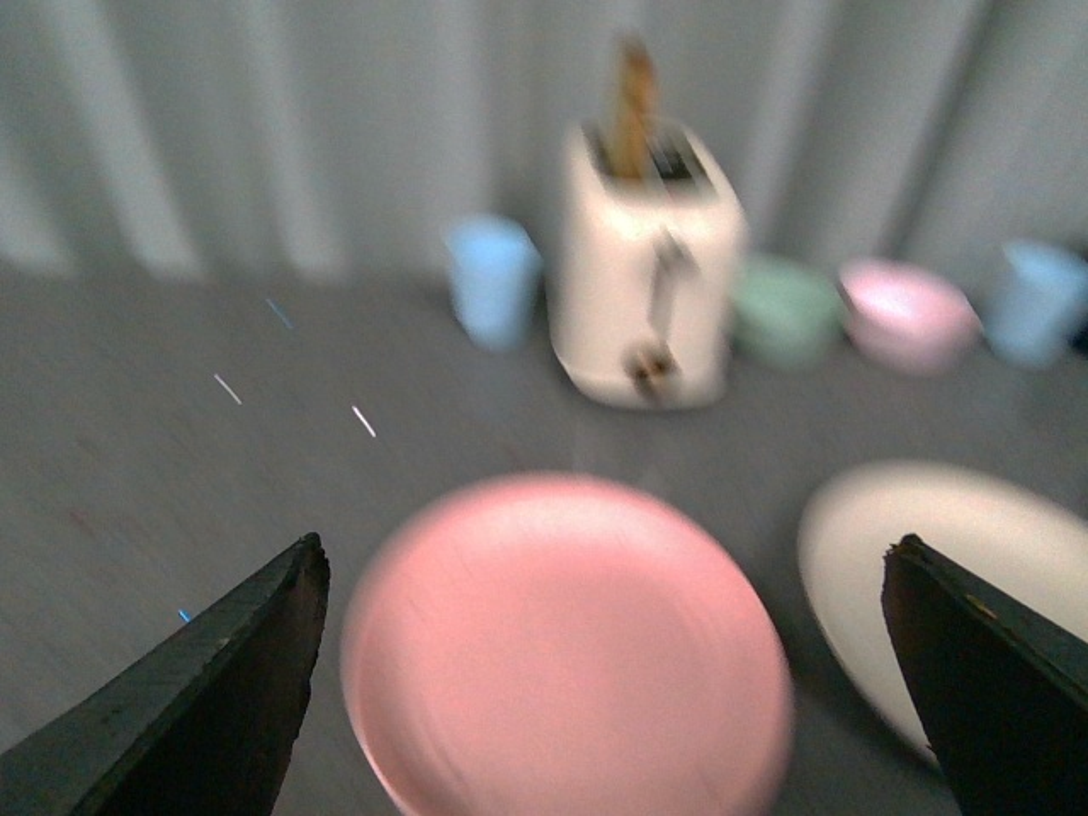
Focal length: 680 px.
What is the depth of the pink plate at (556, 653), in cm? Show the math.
Real span ~ 22.8 cm
Edge pixels: (342, 645), (779, 645)
Span in the image = 779 - 342 = 437 px
Depth = focal length * real span / span in the image = 680 * 22.8 / 437 = 35.5 cm
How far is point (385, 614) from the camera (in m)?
0.371
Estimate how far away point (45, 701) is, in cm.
33.4
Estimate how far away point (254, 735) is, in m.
0.079
